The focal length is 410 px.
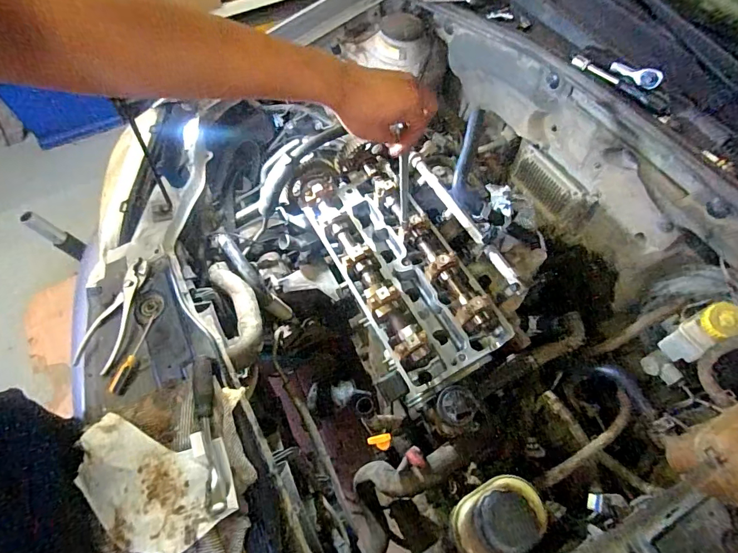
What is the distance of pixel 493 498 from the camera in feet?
1.674

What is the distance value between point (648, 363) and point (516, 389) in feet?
0.706

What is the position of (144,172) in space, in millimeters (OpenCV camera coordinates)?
(-416, -194, 768)

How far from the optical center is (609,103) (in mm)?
655

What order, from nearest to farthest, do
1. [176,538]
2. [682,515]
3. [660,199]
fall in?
[682,515] → [176,538] → [660,199]

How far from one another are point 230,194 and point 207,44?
0.670 m

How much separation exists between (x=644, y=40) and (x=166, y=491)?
984 mm

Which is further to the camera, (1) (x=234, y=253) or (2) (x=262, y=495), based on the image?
(1) (x=234, y=253)

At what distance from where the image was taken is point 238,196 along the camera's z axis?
1013mm

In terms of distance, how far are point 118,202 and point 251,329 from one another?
0.353 meters

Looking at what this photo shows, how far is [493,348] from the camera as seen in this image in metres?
0.666

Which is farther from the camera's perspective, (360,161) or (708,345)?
(360,161)

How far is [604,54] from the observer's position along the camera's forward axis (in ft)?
2.285

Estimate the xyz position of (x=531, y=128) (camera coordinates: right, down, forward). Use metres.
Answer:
(0.348, -0.317, 0.882)

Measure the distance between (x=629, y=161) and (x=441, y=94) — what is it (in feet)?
1.504

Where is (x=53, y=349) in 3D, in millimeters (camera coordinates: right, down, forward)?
(-1196, 275, 1564)

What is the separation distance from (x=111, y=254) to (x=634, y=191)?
3.138 feet

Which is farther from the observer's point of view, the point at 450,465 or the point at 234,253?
the point at 234,253

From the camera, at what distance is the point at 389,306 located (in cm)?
68.7

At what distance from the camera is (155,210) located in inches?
29.88

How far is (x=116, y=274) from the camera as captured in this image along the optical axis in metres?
0.746

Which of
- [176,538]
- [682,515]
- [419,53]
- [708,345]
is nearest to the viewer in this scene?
[682,515]

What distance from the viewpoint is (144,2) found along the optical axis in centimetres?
32.6
